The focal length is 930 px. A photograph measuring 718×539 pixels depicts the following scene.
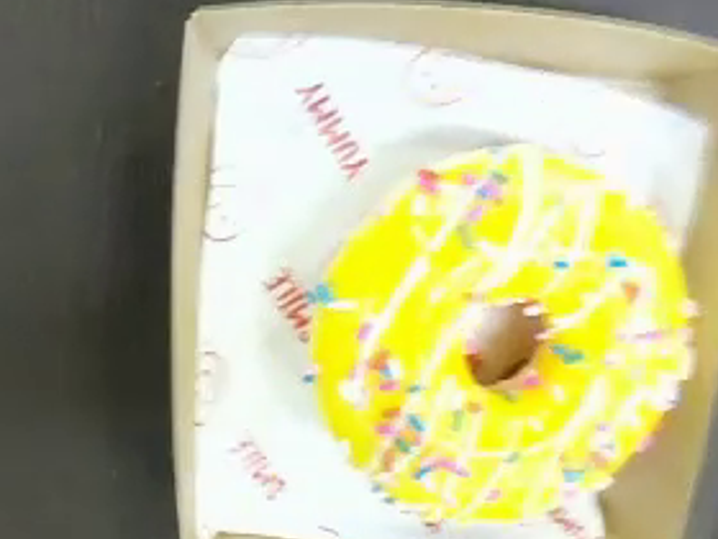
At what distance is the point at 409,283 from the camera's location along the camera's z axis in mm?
203

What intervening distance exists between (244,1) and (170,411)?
0.106 meters

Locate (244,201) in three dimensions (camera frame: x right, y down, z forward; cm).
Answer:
(-2.7, -1.6, 22.1)

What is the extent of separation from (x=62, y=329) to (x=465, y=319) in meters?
0.100

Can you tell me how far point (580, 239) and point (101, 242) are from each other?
11.4cm

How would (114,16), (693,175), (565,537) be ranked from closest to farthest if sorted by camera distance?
(114,16) < (693,175) < (565,537)

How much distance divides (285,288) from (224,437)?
0.043 meters

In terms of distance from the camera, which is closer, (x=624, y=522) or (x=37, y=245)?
(x=37, y=245)

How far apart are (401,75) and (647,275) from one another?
7.5 centimetres

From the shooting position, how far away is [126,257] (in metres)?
0.224

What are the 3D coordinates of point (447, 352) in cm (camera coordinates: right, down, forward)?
(2.0, 1.8, 20.7)

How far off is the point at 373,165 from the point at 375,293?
0.037 m

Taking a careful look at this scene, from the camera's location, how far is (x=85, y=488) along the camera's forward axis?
238 mm

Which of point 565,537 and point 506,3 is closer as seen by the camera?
point 506,3

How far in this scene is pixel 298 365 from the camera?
0.236 metres

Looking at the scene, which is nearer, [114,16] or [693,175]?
[114,16]

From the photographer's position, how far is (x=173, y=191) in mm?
222

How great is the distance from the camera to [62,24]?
0.207m

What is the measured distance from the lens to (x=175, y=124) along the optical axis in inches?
8.57

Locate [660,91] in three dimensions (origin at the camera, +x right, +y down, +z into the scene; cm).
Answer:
(7.8, -4.7, 22.9)

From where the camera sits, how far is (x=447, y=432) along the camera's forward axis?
21.2 cm

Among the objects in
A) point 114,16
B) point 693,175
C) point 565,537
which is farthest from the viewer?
point 565,537

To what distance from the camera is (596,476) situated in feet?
0.739
